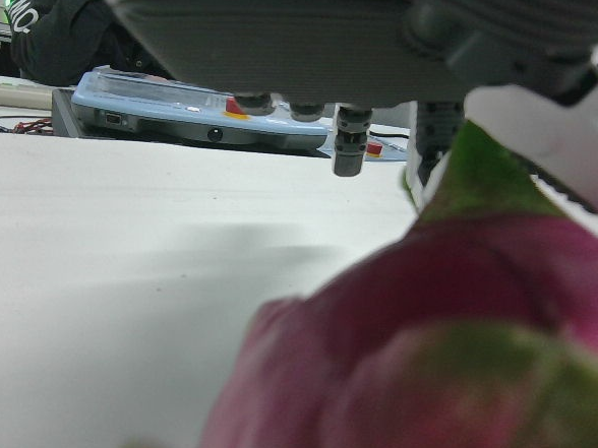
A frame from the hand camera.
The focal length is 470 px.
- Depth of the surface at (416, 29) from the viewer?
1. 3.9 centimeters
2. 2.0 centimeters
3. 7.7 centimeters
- 3
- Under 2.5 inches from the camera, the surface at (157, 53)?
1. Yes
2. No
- 2
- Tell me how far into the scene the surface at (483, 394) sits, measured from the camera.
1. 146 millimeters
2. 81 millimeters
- 2
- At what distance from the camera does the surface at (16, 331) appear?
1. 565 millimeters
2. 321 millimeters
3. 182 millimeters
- 3
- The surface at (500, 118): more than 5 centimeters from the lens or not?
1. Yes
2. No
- 1
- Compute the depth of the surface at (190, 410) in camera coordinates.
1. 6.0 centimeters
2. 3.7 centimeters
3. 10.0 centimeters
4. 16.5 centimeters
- 4
